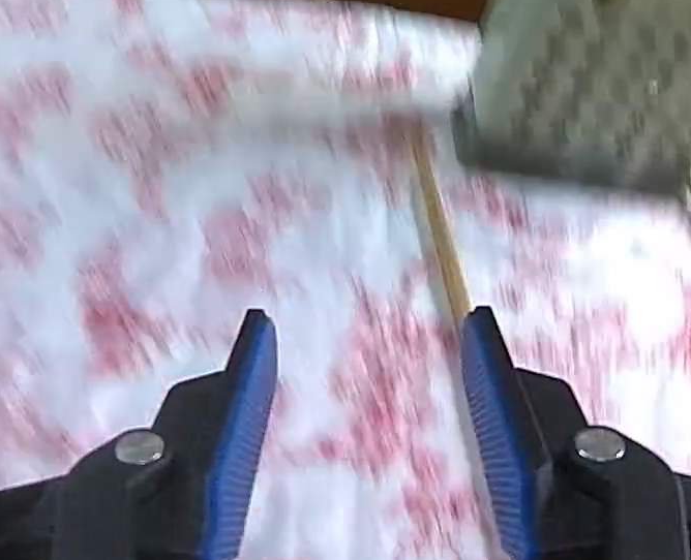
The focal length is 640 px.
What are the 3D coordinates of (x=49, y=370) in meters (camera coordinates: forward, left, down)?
(0.195, 0.098, 0.033)

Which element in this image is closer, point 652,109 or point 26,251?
point 26,251

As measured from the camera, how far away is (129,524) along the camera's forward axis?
0.224 ft

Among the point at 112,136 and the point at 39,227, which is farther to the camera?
the point at 112,136

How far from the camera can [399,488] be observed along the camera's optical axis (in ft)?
0.637

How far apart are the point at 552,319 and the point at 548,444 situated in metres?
0.172

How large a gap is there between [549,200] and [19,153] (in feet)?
0.804

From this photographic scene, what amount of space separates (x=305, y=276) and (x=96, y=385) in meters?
0.088

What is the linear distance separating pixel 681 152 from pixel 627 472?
26.0cm

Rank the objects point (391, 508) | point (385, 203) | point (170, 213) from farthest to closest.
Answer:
1. point (385, 203)
2. point (170, 213)
3. point (391, 508)

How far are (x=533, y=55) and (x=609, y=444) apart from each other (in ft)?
0.663

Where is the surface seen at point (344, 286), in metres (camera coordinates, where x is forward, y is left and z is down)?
(0.239, 0.000, 0.003)

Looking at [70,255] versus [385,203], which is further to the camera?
[385,203]

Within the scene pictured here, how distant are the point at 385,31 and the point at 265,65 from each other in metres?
0.086

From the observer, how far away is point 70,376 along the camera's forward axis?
196 mm

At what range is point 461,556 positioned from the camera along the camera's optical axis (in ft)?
0.600

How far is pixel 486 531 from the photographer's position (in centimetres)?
18.9

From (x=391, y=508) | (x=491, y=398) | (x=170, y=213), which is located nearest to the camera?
(x=491, y=398)

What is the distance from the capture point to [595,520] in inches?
2.83

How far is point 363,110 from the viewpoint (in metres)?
0.307

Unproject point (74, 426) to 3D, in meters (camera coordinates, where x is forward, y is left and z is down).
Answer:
(0.186, 0.085, 0.049)

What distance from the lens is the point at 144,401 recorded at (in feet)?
0.645

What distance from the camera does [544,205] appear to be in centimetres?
28.9
